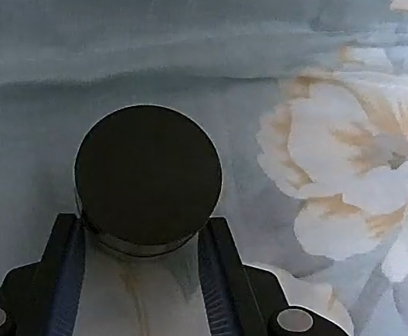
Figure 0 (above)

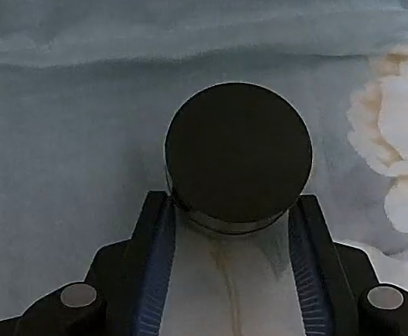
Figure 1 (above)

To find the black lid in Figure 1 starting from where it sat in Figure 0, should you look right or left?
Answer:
Right
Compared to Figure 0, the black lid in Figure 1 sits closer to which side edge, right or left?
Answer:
Right
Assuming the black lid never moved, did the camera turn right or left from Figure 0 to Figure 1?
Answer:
Left
